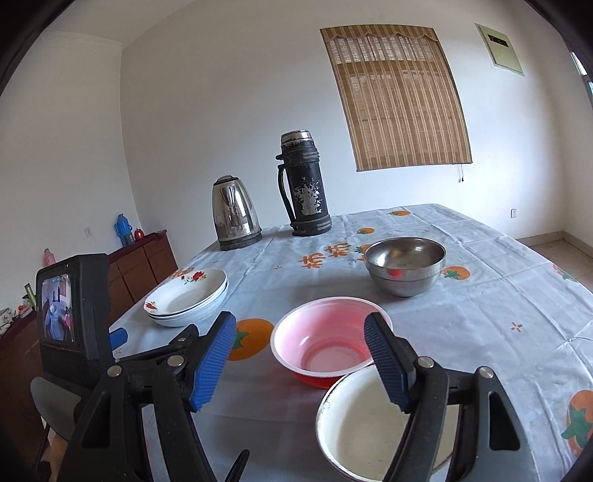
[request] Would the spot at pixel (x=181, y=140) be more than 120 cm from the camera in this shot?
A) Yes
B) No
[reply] A
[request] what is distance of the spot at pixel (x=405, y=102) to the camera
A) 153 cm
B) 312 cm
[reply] A
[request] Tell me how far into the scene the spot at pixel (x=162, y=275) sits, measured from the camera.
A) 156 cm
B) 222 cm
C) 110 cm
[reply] B
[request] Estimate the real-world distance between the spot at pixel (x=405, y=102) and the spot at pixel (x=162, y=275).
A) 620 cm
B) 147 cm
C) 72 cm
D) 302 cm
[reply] D
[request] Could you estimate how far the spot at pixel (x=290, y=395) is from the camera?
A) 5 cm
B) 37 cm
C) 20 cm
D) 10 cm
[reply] C
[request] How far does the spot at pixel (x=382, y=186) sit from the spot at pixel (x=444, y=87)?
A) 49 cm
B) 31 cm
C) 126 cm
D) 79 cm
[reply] C
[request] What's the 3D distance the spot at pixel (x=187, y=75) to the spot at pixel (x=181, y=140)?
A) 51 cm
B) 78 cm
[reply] B
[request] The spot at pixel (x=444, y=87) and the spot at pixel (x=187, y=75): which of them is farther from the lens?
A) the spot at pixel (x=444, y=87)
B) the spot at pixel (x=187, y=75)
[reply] B
